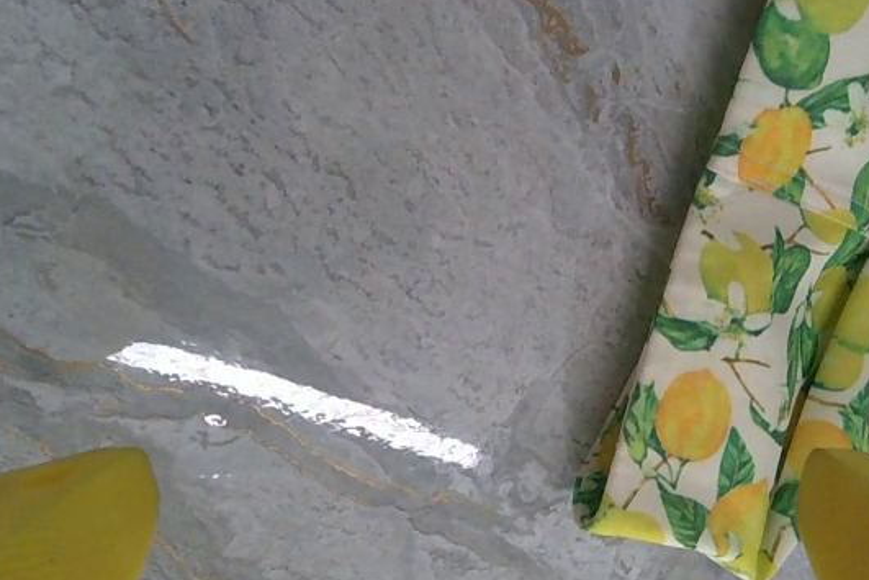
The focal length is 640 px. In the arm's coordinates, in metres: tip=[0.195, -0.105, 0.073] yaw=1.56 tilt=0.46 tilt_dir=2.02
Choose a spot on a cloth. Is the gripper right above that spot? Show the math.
Cloth: at (820, 317)
Where the gripper would land: (365, 335)
Gap right in the picture ~ 0.132 m
Gap up in the picture ~ -0.011 m, after correcting for the viewing angle (in raw pixels, the point is above the landing spot)
Picture right, in the arm's axes = (cos(yaw), sin(yaw)) = (cos(1.56), sin(1.56)) = (0.011, 1.000)
Picture up, in the arm's axes = (-sin(yaw), cos(yaw)) = (-1.000, 0.011)
Move = gap right * picture right + gap up * picture up = 0.132 * (0.011, 1.000) + (-0.011) * (-1.000, 0.011) = (0.012, 0.132) m
New position = tip + move = (0.195, -0.105) + (0.012, 0.132) = (0.207, 0.027) m
Distance to move = sqrt(0.012**2 + 0.132**2) = 0.133 m
Lined up (within 0.02 m)? 0.133 >= 0.02, so no
